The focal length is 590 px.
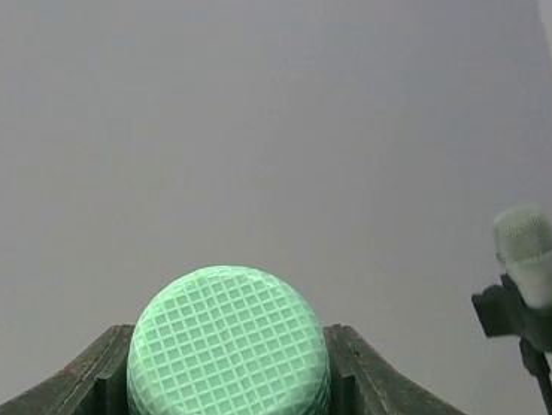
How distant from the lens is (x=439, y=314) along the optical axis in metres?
0.675

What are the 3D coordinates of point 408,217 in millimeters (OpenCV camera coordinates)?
(142, 11, 637)

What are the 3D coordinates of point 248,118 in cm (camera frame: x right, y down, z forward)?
(-2.8, -8.8, 59.8)

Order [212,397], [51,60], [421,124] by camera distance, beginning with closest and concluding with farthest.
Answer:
[212,397]
[51,60]
[421,124]

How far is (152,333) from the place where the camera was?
11.3 centimetres

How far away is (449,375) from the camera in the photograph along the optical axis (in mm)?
700

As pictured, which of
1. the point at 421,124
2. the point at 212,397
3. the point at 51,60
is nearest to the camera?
the point at 212,397

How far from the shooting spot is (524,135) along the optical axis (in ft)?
2.032

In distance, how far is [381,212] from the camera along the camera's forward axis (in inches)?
24.98

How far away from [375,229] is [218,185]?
0.175 metres

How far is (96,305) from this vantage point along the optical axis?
64.5 centimetres

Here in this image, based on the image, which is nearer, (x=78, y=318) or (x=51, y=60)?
(x=51, y=60)

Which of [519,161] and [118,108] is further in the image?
[519,161]

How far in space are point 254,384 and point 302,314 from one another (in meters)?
0.019

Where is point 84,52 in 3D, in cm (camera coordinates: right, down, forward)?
(-18.4, -14.7, 57.1)

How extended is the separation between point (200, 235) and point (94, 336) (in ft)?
0.575

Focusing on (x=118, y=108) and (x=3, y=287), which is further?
(x=3, y=287)

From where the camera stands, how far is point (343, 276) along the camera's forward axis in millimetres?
654

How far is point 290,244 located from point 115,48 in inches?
10.40

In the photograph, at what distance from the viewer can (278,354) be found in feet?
0.363

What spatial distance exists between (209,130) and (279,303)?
49.4 centimetres

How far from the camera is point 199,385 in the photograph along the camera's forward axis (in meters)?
0.105

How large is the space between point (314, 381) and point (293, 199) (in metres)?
0.517
